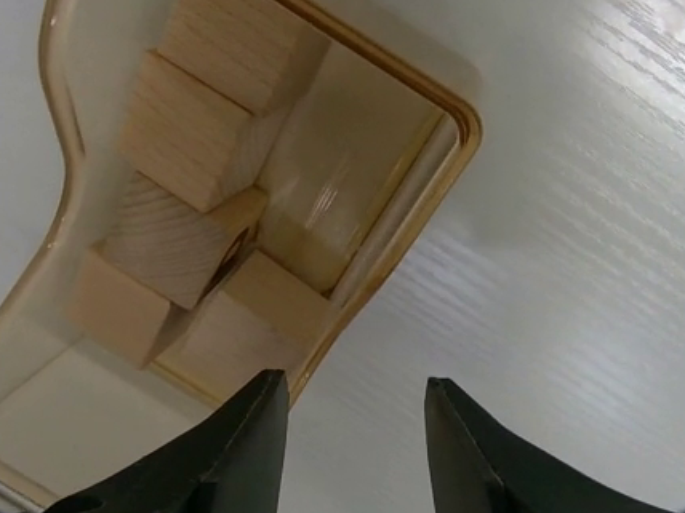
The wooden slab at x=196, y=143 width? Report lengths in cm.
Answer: about 3.6 cm
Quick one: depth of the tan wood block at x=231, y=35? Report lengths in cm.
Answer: about 14.2 cm
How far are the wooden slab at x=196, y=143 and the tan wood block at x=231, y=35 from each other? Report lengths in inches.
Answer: about 1.1 in
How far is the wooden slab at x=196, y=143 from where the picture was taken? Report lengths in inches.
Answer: about 6.1 in
